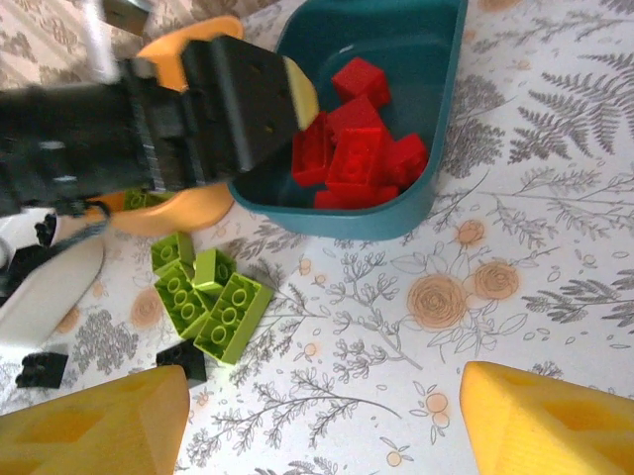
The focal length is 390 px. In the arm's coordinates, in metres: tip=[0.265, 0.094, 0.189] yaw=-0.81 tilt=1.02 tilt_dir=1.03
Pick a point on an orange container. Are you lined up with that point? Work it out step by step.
Orange container: pixel (196, 208)
Where the gripper would land if lowered vertically: (436, 427)
Gap right in the picture ~ -0.168 m
Gap up in the picture ~ 0.176 m
Picture right, in the arm's axes = (cos(yaw), sin(yaw)) = (cos(-0.81), sin(-0.81)) = (0.689, -0.724)
Picture up, in the arm's axes = (-sin(yaw), cos(yaw)) = (0.724, 0.689)
Move = gap right * picture right + gap up * picture up = -0.168 * (0.689, -0.724) + 0.176 * (0.724, 0.689) = (0.012, 0.243) m
Target = tip + move = (0.265, 0.094) + (0.012, 0.243) = (0.277, 0.337) m
Distance to move = sqrt(0.012**2 + 0.243**2) = 0.243 m
Lined up (within 0.02 m)? 0.243 >= 0.02, so no
